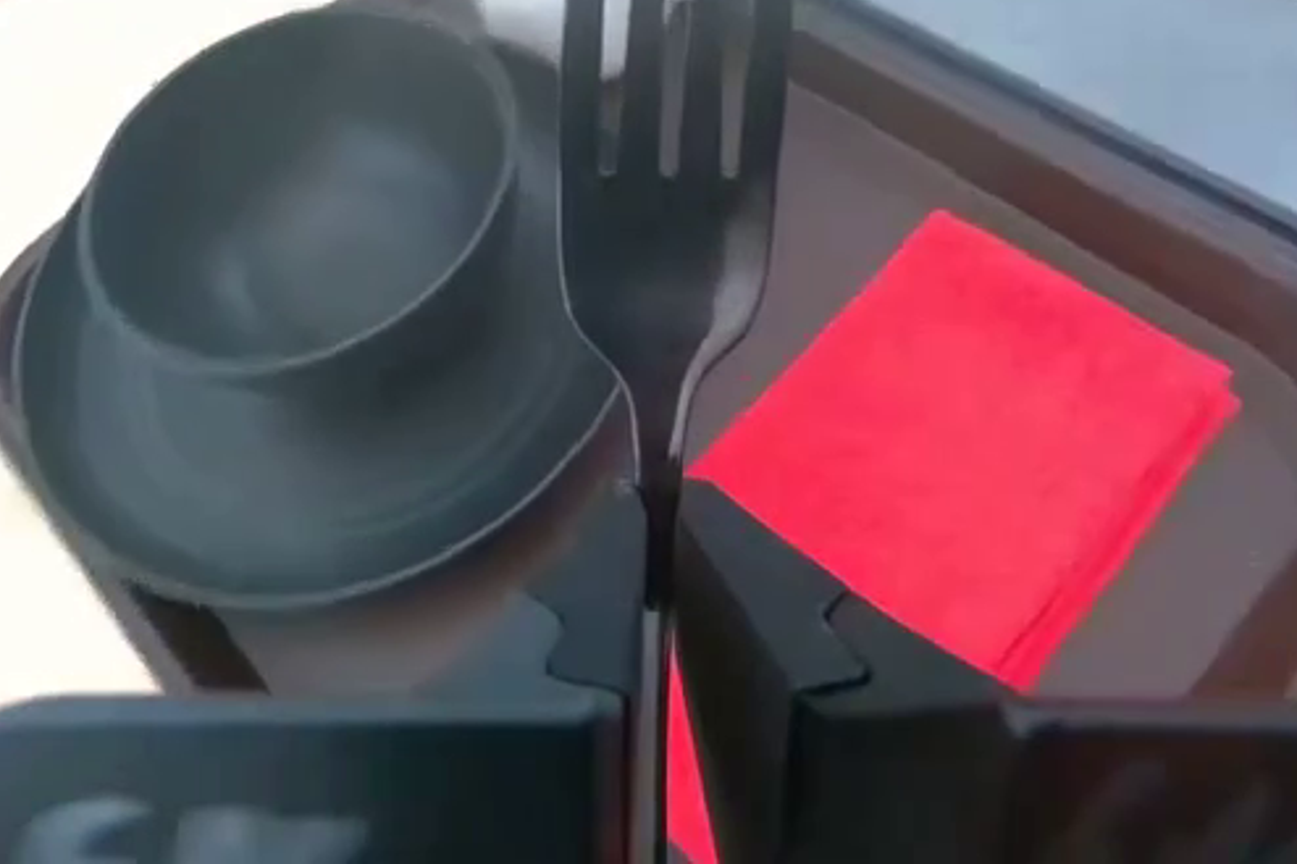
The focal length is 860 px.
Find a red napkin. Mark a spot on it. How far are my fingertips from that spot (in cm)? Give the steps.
Where the fingertips would meet: at (661, 538), depth ≈ 10.9 cm
Red napkin: at (978, 434), depth ≈ 28.1 cm
Ahead = object depth - fingertip depth = 28.1 - 10.9 = 17.2 cm
Right of the fingertips ≈ 12.1 cm
Down from the fingertips ≈ -0.5 cm
Straight-line distance = √(ahead² + right² + down²) = √(17.2² + 12.1² + (-0.5)²) = 21.0 cm
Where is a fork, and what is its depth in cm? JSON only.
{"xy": [668, 211], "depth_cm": 9.7}
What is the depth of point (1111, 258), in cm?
30.9
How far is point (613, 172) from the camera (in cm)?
9.8
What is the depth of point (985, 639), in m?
0.249
